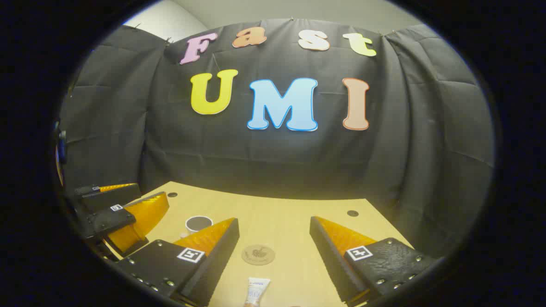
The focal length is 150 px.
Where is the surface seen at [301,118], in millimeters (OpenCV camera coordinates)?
(133, -186, 672)

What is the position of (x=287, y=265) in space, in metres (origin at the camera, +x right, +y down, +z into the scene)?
(0.034, 0.304, 0.260)

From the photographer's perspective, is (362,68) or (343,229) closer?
(343,229)

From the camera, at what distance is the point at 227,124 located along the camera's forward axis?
751 mm

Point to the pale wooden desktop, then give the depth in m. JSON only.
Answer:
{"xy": [292, 215], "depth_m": 0.494}

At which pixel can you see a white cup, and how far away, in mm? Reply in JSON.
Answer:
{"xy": [198, 224], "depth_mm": 307}

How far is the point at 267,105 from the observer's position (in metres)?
0.699

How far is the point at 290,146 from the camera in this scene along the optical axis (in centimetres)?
70.0

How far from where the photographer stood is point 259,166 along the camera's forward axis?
2.440ft

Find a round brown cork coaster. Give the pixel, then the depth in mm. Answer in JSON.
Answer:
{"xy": [258, 254], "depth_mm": 290}

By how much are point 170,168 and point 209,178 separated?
308 millimetres

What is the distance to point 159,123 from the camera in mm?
769

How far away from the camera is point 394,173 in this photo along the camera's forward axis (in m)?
0.610

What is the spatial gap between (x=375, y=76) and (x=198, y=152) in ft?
3.719

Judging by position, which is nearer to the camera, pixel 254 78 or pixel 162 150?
pixel 254 78

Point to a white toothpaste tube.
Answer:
[255,298]

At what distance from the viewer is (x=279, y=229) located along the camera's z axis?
41.2 centimetres

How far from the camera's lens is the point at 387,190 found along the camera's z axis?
625 mm

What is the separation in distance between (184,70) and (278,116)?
773 mm

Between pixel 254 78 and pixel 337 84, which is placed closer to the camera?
pixel 337 84

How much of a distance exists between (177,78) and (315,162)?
1.067 m
